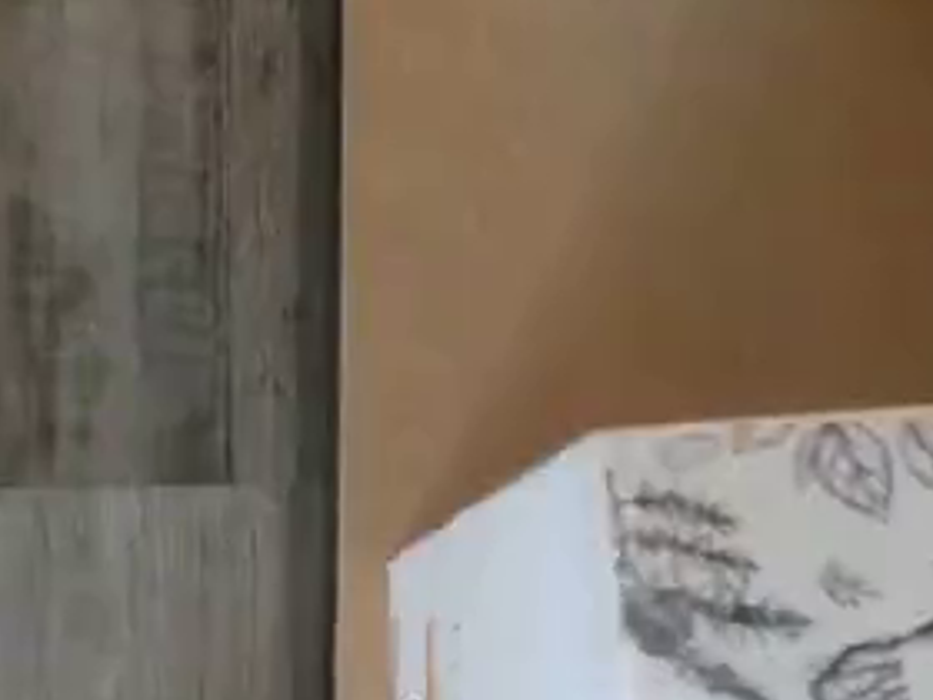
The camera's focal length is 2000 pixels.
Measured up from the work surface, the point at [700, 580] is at 18.2 centimetres.
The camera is 36.2 centimetres above the work surface.
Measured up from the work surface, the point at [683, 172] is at 0.0 centimetres.
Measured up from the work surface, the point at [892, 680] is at 18.4 centimetres.
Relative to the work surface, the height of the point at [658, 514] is 18.1 centimetres.
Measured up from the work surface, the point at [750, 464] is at 18.2 centimetres.
